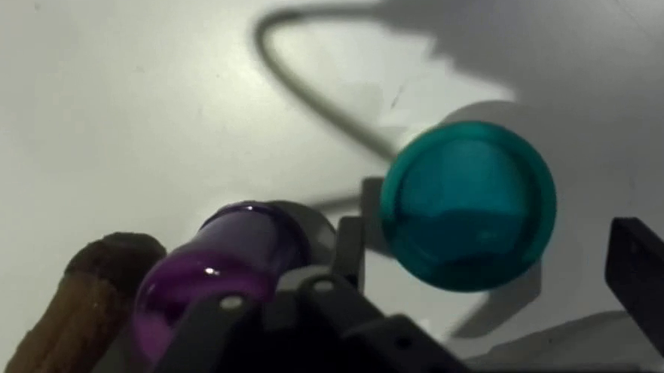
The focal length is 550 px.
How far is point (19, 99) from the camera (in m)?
0.21
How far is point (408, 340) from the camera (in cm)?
9.4
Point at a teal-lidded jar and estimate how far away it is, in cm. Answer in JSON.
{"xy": [468, 205], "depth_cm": 16.2}
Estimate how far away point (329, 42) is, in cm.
20.2
